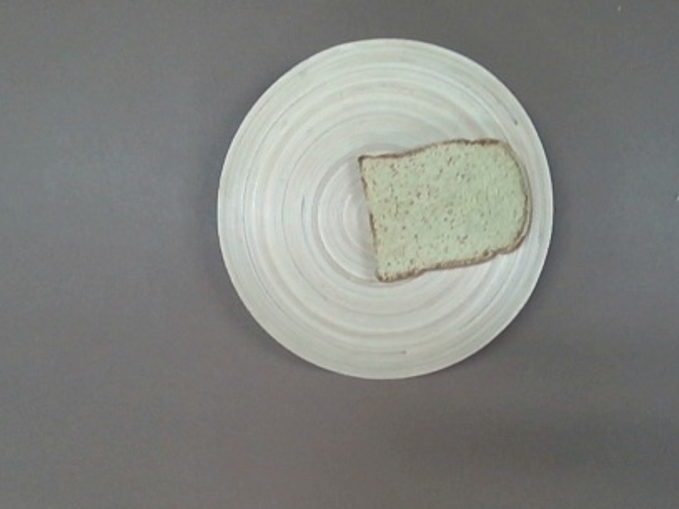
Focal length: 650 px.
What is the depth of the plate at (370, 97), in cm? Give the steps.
Actual size ≈ 30.8 cm
Edges: (385, 40), (385, 378)
Size in the image = 378 − 40 = 338 px
Depth = focal length × actual size / size in the image = 650 × 30.8 / 338 = 59.2 cm
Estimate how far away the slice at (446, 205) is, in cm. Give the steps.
Actual size ≈ 14.4 cm
Edges: (370, 219), (530, 191)
Size in the image = √((530 − 370)² + (219 − 191)²) = 162 px
Depth = focal length × actual size / size in the image = 650 × 14.4 / 162 = 57.8 cm
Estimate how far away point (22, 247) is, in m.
0.639
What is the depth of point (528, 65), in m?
0.597
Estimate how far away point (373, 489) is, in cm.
65.3
